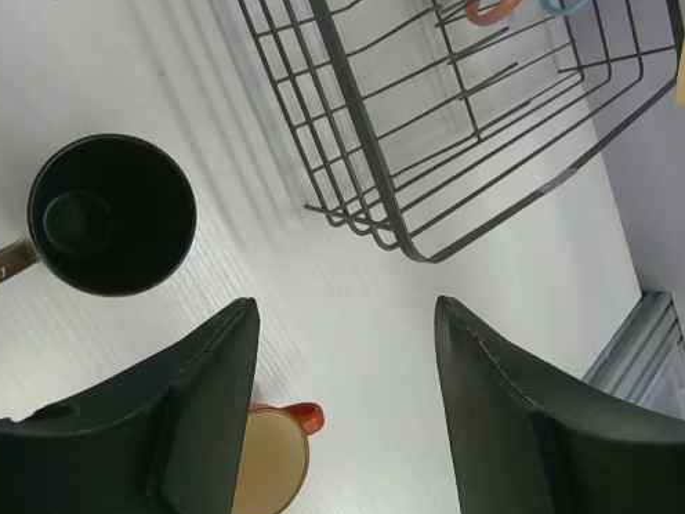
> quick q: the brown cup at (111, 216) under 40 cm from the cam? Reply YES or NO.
YES
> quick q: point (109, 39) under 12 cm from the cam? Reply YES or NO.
NO
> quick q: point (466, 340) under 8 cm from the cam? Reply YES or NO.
NO
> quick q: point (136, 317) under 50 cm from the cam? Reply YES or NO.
YES
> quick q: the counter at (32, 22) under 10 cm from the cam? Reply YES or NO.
NO
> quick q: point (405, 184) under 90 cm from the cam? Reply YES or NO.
YES
